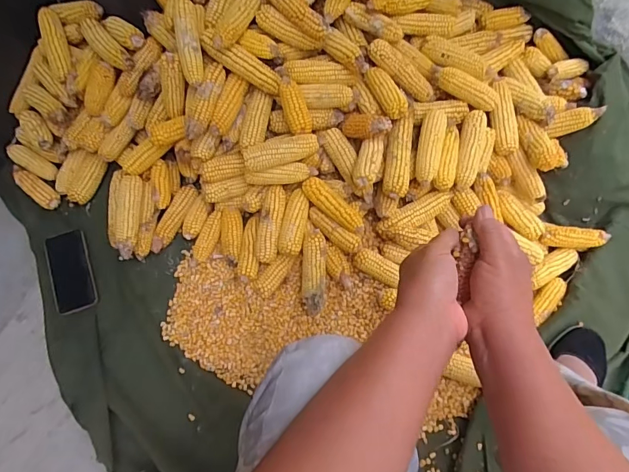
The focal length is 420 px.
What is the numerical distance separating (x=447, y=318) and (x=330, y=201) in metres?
0.47

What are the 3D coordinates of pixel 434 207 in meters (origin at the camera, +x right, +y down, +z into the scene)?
(0.231, -0.054, 0.823)

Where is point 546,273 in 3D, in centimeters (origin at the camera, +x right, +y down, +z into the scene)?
(46.4, 7.5, 85.5)

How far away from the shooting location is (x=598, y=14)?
48.53 inches

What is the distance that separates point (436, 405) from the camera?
31.36 inches

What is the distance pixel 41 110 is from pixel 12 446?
658 millimetres

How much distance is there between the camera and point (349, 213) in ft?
2.59

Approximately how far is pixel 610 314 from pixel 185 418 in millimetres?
811

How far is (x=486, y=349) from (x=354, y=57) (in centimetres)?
59.9

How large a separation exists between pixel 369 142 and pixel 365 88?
111 mm

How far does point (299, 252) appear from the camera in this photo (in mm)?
801

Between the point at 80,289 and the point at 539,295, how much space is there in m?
0.91

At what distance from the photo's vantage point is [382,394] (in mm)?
306

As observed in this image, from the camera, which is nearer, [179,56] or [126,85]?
[179,56]

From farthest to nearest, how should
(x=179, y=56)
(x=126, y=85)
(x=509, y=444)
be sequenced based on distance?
(x=126, y=85) → (x=179, y=56) → (x=509, y=444)

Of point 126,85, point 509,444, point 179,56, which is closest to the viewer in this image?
point 509,444

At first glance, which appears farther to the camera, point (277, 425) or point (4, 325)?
point (4, 325)

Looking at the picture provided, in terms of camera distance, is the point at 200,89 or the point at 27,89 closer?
the point at 200,89

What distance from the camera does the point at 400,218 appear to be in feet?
2.69

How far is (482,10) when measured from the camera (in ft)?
2.95

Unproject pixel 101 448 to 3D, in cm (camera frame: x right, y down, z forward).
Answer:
(-36.2, 36.2, 71.6)

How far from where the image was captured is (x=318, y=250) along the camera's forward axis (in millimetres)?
792

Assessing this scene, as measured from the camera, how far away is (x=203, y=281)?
2.770 feet
